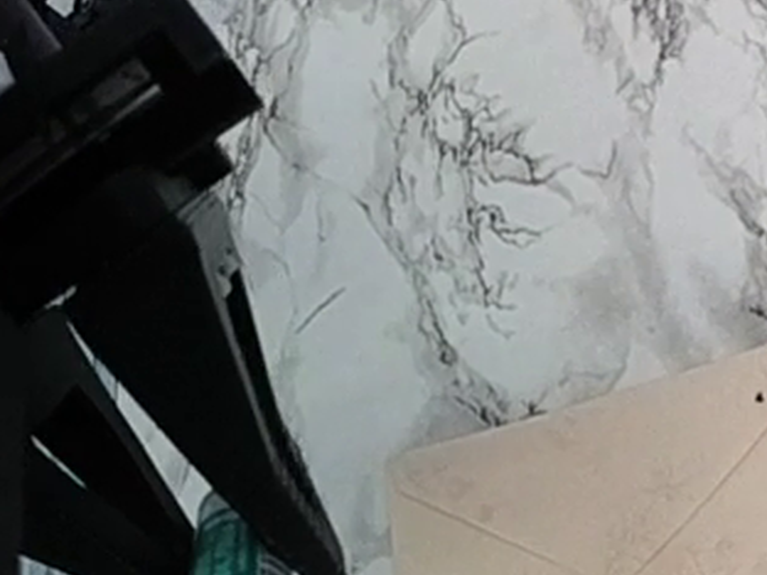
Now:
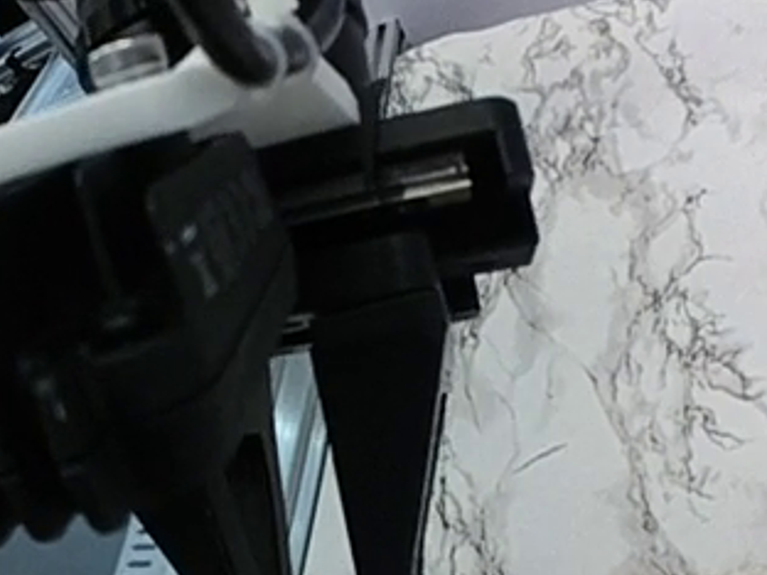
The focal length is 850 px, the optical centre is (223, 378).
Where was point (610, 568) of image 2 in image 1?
[411, 417]
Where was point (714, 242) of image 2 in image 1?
[477, 20]
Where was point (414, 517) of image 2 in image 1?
moved
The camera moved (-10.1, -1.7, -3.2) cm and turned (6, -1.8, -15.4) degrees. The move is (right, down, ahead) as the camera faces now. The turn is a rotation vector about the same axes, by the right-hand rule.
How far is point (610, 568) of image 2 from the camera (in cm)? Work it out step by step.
Same point in image 1: (411, 417)
Lens distortion: too large to triangulate
Estimated depth ≈ 34.2 cm
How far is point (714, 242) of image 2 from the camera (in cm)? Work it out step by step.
Same point in image 1: (477, 20)
Lens distortion: too large to triangulate
Estimated depth ≈ 40.8 cm
